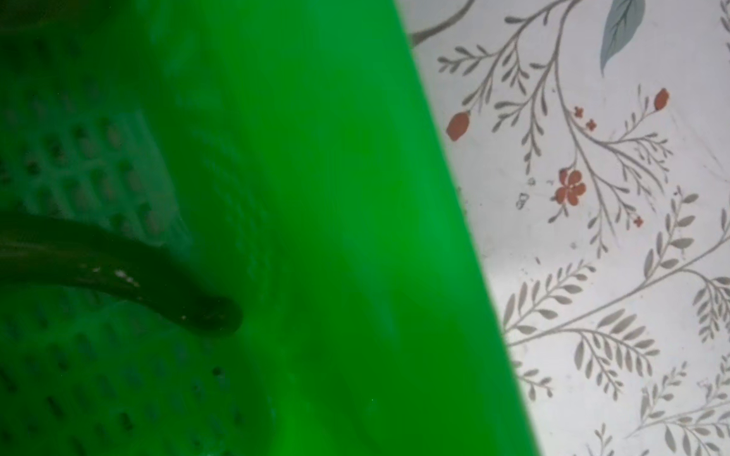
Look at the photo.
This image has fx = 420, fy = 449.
Question: how far between the table at (716, 197) and the spot at pixel (73, 415)
A. 1.9 in B. 20.0 in C. 9.2 in D. 4.2 in
Answer: C

Question: I want to know how far the table at (716, 197) is from the camera.
A. 6.4 in B. 13.6 in
Answer: A

Question: What's the distance from my viewpoint to the spot at pixel (515, 298)?
A. 12.0 in B. 5.8 in
Answer: B

Question: depth of the spot at pixel (668, 255)
A. 3.3 in B. 6.2 in
Answer: B

